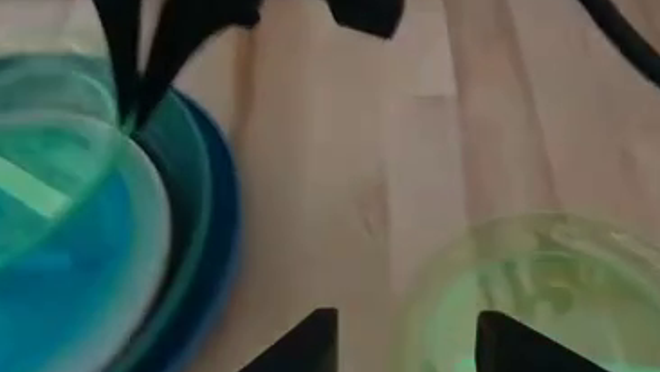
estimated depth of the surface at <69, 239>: 29.3 centimeters
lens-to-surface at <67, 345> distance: 25.3 centimeters
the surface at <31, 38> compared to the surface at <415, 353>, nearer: The surface at <415, 353>
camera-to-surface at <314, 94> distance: 38.3 centimeters
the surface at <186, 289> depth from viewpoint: 26.3 centimeters
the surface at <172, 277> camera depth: 26.5 centimeters
